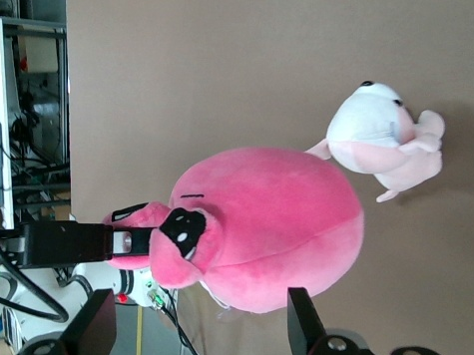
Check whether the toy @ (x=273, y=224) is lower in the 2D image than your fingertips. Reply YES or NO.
NO.
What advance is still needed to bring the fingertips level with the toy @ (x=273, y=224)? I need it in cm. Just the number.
8.9
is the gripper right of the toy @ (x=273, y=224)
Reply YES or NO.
NO.
